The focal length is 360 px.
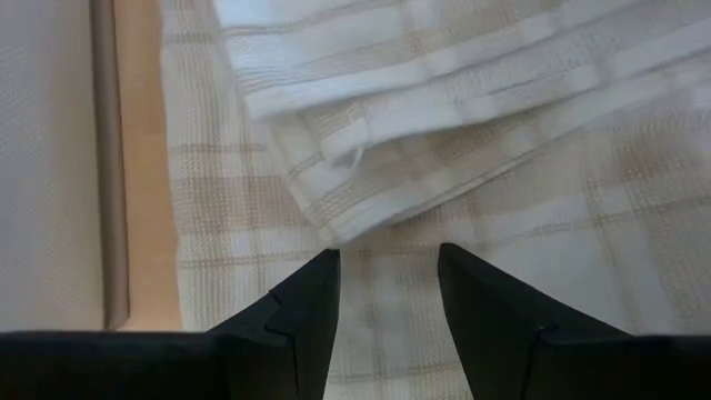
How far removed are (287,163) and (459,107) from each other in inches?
2.13

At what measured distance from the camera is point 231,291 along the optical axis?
11.1 cm

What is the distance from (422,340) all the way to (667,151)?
91mm

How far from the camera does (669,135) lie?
0.344 ft

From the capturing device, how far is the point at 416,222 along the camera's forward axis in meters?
0.113

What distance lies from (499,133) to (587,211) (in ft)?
0.116

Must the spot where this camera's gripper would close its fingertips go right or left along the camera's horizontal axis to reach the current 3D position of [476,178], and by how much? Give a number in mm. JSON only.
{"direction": "right", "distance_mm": 26}

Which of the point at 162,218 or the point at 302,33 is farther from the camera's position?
the point at 162,218

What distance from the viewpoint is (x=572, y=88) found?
0.107 m

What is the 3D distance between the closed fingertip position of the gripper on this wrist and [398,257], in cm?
0.4

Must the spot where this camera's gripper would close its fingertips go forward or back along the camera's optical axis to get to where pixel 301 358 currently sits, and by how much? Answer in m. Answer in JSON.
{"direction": "back", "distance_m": 0.050}

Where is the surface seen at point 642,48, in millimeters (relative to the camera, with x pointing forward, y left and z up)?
(106, -85, 46)

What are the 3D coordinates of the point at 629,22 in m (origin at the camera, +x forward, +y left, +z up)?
(0.106, -0.081, 0.054)

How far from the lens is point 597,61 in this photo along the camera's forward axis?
10.6 cm

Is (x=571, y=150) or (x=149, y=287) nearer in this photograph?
(x=571, y=150)

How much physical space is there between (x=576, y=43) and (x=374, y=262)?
0.090 meters

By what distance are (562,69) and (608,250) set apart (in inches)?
2.18

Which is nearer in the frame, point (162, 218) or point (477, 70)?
point (477, 70)

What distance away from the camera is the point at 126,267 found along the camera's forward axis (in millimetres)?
150

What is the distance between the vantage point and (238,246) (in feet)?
0.375

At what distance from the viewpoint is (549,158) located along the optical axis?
0.368 ft

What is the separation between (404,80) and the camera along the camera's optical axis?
107 millimetres

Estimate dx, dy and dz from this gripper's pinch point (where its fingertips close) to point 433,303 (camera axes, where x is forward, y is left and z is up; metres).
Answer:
(0.001, -0.013, -0.012)

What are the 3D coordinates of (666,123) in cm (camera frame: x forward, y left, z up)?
(10.6, -9.1, 2.4)
